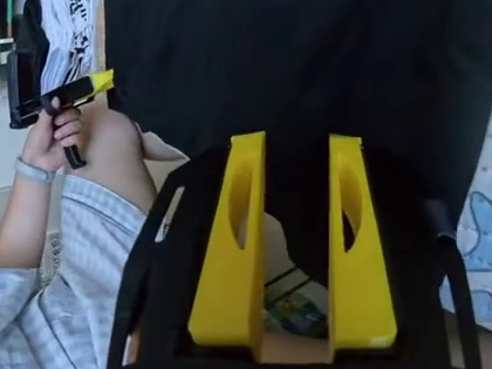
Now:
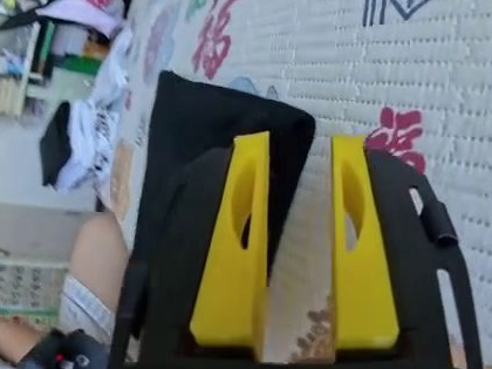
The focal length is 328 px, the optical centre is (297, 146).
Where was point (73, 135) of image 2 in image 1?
[47, 26]
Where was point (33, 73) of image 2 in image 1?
[3, 39]
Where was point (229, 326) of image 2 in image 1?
on the gripper
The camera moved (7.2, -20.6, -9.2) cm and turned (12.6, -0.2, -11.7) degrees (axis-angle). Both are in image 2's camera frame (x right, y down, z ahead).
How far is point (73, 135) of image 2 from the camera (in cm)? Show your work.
Match in image 1: (47, 26)
Lens distortion: too large to triangulate
Depth: about 70.6 cm
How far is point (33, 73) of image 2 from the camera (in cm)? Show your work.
Match in image 1: (3, 39)
Lens distortion: too large to triangulate
Depth: about 183.2 cm
